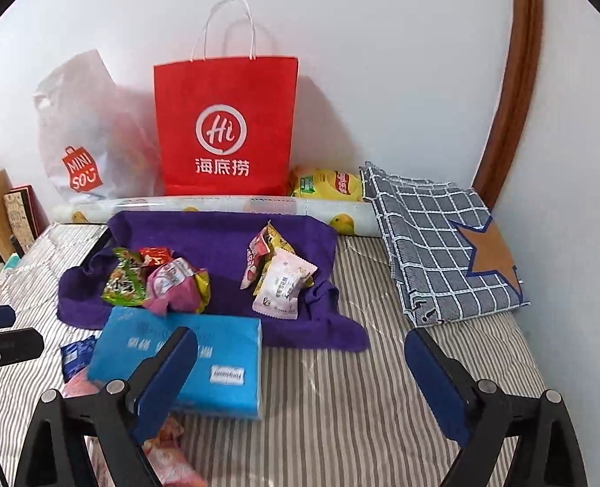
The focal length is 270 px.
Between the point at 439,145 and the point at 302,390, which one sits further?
the point at 439,145

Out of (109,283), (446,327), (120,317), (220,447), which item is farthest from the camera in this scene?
(446,327)

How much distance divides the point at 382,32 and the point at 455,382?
539 millimetres

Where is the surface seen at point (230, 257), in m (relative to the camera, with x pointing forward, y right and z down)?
(0.372, -0.099, 0.020)

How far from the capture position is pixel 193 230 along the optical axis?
0.41 m

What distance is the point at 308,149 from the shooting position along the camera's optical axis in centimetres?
52.2

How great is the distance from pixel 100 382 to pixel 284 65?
1.378ft

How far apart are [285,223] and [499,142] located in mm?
514

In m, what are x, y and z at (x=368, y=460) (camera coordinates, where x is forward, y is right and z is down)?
(0.178, 0.061, 0.194)

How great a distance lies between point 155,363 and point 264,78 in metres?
0.38

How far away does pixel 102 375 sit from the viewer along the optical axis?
15.8 cm

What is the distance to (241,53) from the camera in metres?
0.39

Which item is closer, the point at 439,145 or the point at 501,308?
the point at 501,308

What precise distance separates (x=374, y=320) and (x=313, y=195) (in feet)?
0.82

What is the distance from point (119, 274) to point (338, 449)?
0.30 metres

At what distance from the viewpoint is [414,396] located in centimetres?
23.3

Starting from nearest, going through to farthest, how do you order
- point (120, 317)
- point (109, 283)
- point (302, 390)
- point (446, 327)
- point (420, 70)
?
point (120, 317) < point (302, 390) < point (109, 283) < point (446, 327) < point (420, 70)

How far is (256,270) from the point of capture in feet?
1.07

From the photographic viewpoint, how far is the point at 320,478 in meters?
0.16

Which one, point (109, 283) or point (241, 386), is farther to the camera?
point (109, 283)

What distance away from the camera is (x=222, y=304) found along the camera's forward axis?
0.31 m

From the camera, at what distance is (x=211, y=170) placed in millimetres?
429

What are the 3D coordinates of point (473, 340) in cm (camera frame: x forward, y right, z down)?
(29.4, 23.6, 13.0)
